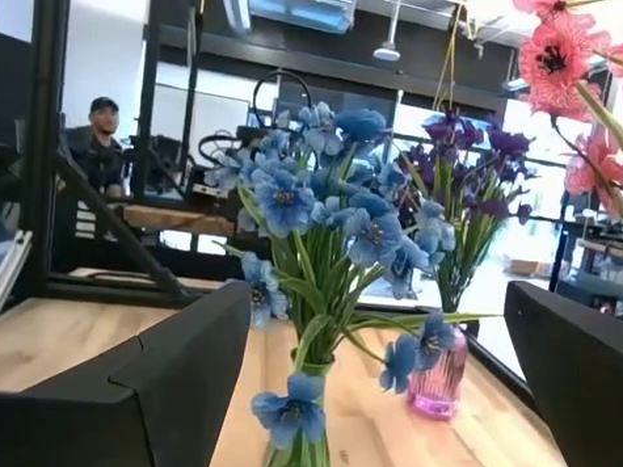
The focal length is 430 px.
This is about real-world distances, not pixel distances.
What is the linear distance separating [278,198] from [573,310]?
0.20 metres

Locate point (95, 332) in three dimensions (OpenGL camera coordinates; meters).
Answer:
(-0.292, -0.134, -0.603)

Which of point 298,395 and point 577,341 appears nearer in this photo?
point 577,341

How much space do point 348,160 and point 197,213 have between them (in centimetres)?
154.8

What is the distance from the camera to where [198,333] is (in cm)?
7.8

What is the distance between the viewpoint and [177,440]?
72mm

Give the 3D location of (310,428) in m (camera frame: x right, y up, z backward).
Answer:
(0.000, -0.087, -0.191)

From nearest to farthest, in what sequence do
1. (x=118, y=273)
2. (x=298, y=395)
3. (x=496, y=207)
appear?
(x=298, y=395)
(x=496, y=207)
(x=118, y=273)

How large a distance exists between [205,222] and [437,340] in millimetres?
1586

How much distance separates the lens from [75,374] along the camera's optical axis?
0.06m

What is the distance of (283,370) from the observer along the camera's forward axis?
55.9 centimetres

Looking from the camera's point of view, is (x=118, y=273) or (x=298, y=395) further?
(x=118, y=273)

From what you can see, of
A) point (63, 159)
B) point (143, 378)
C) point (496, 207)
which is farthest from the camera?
point (63, 159)

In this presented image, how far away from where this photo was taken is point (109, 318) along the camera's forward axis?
2.142 ft

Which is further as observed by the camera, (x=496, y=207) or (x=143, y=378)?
(x=496, y=207)

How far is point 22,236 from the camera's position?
2.249 ft

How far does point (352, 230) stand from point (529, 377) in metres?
0.17

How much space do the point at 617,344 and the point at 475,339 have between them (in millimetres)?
721

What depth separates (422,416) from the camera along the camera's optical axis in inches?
19.20

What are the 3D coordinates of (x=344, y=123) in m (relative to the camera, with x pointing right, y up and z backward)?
(0.023, 0.075, -0.291)

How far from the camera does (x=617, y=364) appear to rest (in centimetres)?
6.6

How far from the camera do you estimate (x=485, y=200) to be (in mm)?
489
